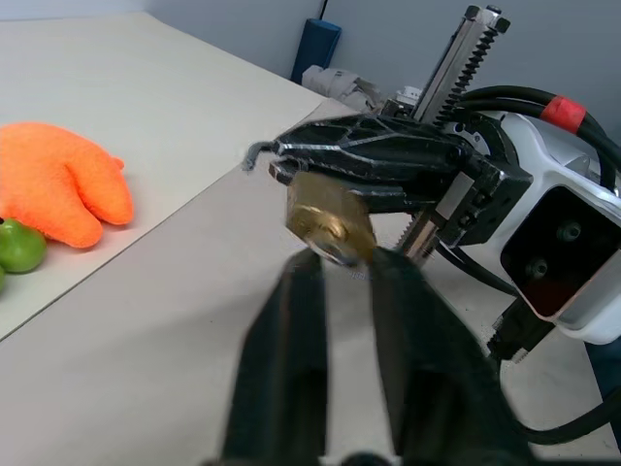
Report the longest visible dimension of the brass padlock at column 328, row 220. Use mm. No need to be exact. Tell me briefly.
around 27mm
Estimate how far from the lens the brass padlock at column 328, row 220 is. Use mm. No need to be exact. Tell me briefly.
89mm, roughly.
